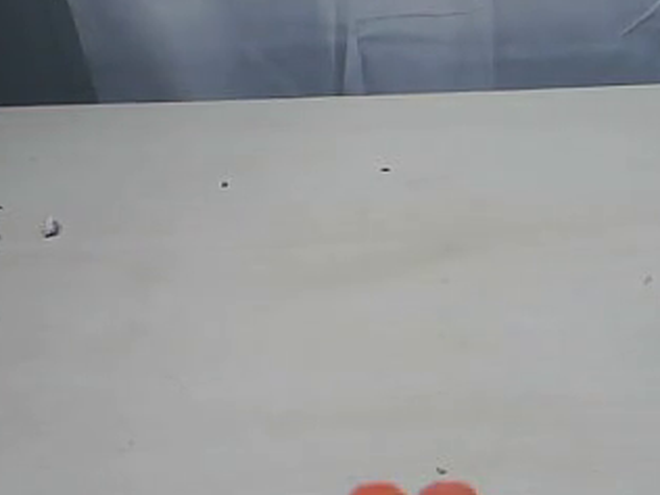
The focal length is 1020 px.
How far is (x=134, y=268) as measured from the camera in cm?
52.1

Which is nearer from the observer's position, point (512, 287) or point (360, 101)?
point (512, 287)

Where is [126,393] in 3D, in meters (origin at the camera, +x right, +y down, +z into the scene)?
(-0.084, 0.061, 0.432)

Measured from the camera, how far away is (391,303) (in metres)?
0.47

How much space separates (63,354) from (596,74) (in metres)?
0.41

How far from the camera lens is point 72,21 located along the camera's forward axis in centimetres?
73.6

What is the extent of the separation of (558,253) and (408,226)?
0.08m

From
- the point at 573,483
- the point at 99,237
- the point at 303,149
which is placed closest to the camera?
the point at 573,483

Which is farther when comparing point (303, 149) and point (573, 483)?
point (303, 149)

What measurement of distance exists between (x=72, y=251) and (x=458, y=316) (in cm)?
21.1

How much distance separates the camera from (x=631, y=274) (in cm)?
46.7

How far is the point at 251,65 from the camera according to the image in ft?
2.39

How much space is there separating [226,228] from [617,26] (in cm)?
30.5

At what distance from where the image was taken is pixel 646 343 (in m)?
0.42

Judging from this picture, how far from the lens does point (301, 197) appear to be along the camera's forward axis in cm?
56.9

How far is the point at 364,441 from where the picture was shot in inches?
15.34

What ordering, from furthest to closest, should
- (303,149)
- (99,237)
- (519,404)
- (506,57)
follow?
(506,57) > (303,149) > (99,237) > (519,404)

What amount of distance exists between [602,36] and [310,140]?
0.690 feet

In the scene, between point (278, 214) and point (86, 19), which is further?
point (86, 19)

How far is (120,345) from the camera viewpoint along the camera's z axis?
464mm

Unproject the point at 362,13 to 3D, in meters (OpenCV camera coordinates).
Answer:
(0.022, -0.156, 0.695)

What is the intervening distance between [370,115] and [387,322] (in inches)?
9.25

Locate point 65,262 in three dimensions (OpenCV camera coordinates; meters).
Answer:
(-0.134, 0.008, 0.534)
